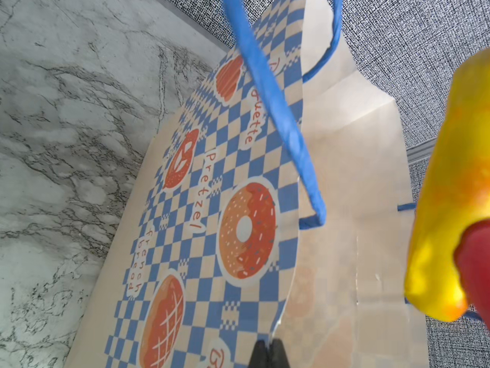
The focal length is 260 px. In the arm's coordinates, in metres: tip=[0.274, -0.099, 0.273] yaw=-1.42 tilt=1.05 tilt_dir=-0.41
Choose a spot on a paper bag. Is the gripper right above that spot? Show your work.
Paper bag: pixel (191, 291)
Where the gripper would land: (97, 321)
Gap right in the picture ~ -0.005 m, after correcting for the viewing angle (in raw pixels, the point is right of the landing spot)
Gap up in the picture ~ 0.020 m
Picture right, in the arm's axes = (cos(yaw), sin(yaw)) = (cos(-1.42), sin(-1.42)) = (0.150, -0.989)
Picture up, in the arm's axes = (-sin(yaw), cos(yaw)) = (0.989, 0.150)
Move = gap right * picture right + gap up * picture up = -0.005 * (0.150, -0.989) + 0.020 * (0.989, 0.150) = (0.019, 0.008) m
Target = tip + move = (0.274, -0.099) + (0.019, 0.008) = (0.293, -0.091) m
Length of the move = sqrt(0.019**2 + 0.008**2) = 0.021 m
Lined up (within 0.02 m)? 0.021 >= 0.02, so no
